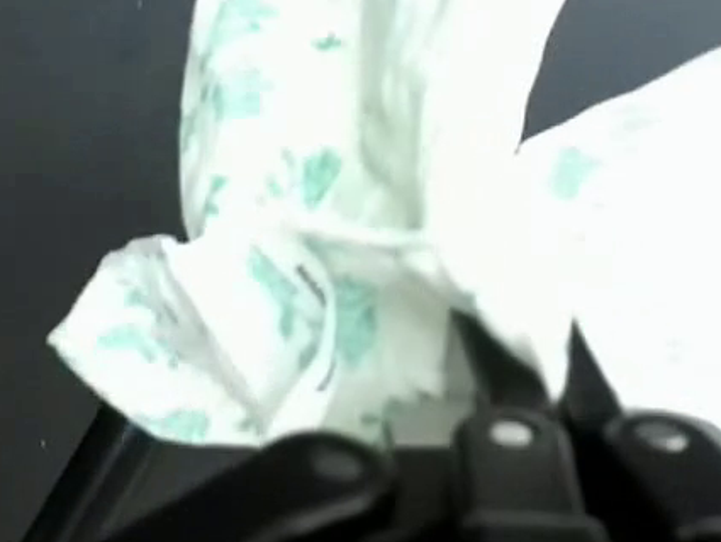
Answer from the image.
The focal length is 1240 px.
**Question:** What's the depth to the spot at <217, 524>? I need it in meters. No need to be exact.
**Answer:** 0.11 meters.

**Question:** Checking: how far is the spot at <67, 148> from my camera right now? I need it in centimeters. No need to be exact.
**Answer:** 48 centimeters.

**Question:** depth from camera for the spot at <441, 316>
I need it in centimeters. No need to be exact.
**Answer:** 16 centimeters.

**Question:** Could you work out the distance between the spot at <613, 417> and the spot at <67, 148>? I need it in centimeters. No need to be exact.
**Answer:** 37 centimeters.

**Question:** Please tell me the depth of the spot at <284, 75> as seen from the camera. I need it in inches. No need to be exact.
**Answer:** 7 inches.

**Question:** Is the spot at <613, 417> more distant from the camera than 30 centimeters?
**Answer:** No.

